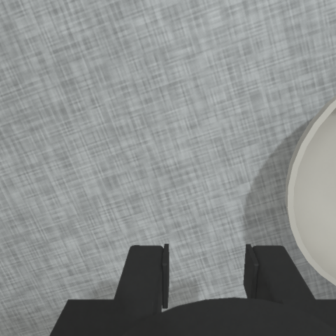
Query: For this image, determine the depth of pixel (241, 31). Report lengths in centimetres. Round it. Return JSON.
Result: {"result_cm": 18}
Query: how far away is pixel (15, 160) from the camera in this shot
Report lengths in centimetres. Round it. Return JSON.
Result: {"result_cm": 21}
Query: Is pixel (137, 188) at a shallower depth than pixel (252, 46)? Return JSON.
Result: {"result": false}
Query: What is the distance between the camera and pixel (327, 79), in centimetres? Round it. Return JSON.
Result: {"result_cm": 18}
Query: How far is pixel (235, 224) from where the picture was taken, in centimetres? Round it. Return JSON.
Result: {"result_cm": 21}
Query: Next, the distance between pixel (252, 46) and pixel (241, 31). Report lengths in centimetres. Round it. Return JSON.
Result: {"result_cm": 1}
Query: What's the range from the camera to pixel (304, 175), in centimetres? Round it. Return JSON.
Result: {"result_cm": 19}
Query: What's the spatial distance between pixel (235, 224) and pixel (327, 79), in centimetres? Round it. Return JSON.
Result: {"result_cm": 11}
